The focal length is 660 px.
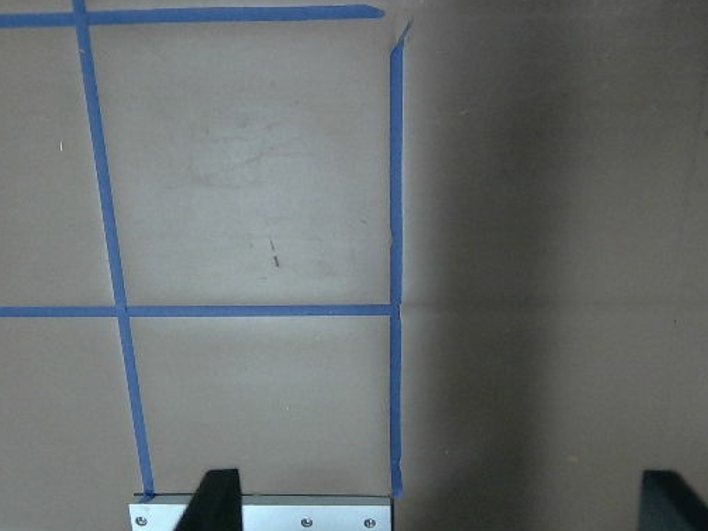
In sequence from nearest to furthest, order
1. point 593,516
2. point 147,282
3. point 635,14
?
point 635,14 → point 147,282 → point 593,516

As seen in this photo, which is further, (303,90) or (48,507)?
(48,507)

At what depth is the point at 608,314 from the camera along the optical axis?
1.819 feet

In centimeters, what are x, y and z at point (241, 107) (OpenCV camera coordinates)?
(-8.8, -12.3, 52.0)

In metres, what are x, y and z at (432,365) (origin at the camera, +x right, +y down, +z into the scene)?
(0.070, 0.088, 0.578)

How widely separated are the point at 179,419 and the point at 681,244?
18.31 inches

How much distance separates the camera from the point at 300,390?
593mm

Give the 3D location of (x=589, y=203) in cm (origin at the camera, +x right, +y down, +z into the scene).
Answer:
(19.0, -5.0, 52.6)

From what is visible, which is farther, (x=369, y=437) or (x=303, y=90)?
(x=369, y=437)

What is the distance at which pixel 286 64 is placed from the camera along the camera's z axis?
1.666 ft

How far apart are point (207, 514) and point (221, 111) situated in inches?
17.29

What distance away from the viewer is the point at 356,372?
1.917 ft

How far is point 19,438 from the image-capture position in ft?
2.06

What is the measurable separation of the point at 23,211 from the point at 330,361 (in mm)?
285

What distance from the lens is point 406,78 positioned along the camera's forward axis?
1.658 feet

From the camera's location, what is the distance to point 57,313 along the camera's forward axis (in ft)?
1.92

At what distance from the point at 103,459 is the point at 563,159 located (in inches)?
19.51

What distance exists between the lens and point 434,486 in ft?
2.02

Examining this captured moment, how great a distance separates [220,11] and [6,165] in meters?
0.22

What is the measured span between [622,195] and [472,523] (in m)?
0.34

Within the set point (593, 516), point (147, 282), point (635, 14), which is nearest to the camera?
point (635, 14)

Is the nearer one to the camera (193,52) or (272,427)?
(193,52)

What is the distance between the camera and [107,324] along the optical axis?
1.917ft
